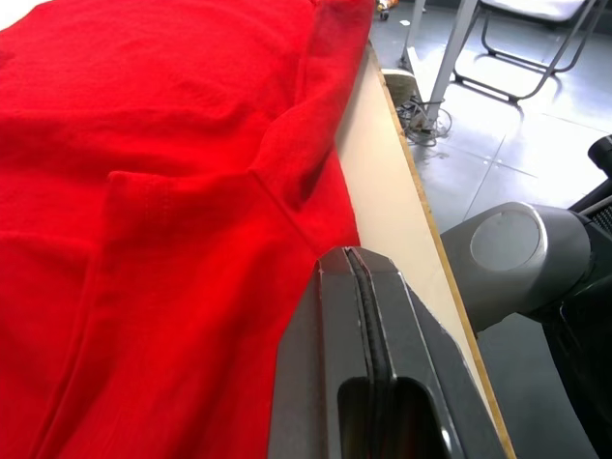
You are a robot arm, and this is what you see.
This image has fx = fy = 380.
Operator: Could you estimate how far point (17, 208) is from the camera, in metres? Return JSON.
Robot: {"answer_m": 0.133}
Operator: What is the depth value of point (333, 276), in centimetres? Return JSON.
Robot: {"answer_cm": 7.5}
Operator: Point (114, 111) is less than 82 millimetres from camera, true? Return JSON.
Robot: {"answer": false}
